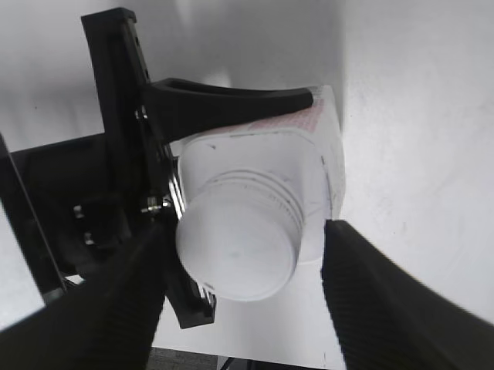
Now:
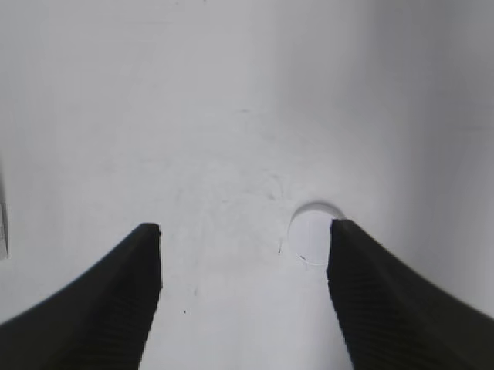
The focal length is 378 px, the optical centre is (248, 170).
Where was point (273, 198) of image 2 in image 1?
out of view
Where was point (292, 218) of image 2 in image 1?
out of view
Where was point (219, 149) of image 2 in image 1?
out of view
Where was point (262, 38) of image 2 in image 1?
out of view
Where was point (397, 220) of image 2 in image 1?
out of view
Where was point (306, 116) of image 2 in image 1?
out of view
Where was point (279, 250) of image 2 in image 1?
out of view
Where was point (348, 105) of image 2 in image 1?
out of view
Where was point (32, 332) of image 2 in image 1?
on the gripper
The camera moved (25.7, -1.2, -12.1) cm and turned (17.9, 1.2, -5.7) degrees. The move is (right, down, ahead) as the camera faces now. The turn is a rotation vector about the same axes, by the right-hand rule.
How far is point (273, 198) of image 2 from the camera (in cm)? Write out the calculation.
In image 1: out of view, so can't triangulate
Depth by eye ≈ 26.1 cm
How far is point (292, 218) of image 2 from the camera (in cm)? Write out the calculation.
In image 1: out of view, so can't triangulate
Depth by eye ≈ 25.5 cm
